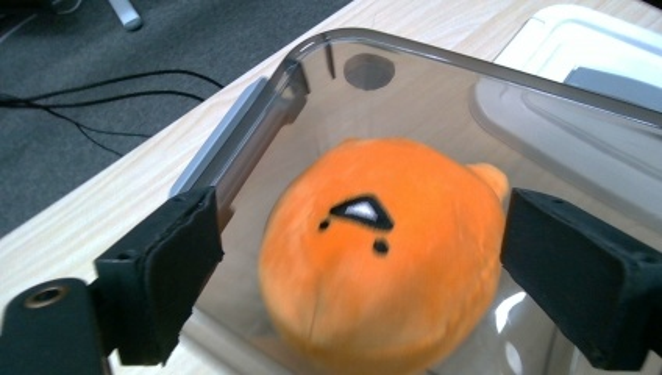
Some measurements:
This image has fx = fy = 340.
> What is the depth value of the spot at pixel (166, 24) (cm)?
133.2 centimetres
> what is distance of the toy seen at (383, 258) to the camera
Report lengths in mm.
131 millimetres
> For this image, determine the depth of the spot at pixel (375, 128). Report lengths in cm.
30.3 centimetres
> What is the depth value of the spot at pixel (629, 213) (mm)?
253 millimetres
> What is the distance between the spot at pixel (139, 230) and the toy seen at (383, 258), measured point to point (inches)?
3.4 inches
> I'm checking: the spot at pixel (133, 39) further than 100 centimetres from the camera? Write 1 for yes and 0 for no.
1
